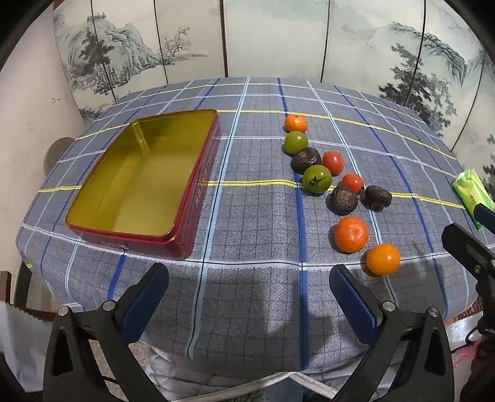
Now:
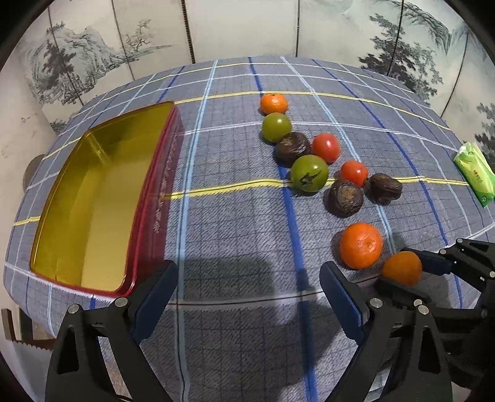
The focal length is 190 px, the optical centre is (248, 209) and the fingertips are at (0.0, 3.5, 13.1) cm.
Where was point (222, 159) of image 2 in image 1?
[251, 162]
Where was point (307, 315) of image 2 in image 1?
[305, 282]
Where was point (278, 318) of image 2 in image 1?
[283, 277]
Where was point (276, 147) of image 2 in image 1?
[294, 158]
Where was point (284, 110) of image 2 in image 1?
[304, 130]
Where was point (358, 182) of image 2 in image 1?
[355, 189]
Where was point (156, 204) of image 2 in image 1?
[199, 185]
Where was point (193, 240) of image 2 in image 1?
[223, 216]
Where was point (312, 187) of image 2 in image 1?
[317, 188]
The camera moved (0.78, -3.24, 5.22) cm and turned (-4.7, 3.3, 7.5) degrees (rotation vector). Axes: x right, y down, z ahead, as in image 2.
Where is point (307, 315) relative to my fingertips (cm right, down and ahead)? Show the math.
In image 1: (305, 282)
Lens distortion: too large to triangulate
Estimated depth ≈ 12.4 cm
Right of the camera ≈ 4.6 cm
Down from the camera ≈ 8.1 cm
Offset = (right, down, depth) − fingertips = (4.6, 8.1, 12.4) − (0.0, 3.5, 13.1) = (4.6, 4.6, -0.7) cm
Would the fingertips close on that exact spot? no
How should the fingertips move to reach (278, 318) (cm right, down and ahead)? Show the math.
In image 1: (283, 277)
Lens distortion: too large to triangulate
Estimated depth ≈ 12.4 cm
Right of the camera ≈ 2.3 cm
Down from the camera ≈ 8.1 cm
Offset = (right, down, depth) − fingertips = (2.3, 8.1, 12.4) − (0.0, 3.5, 13.1) = (2.3, 4.6, -0.7) cm
Would the fingertips close on that exact spot? no
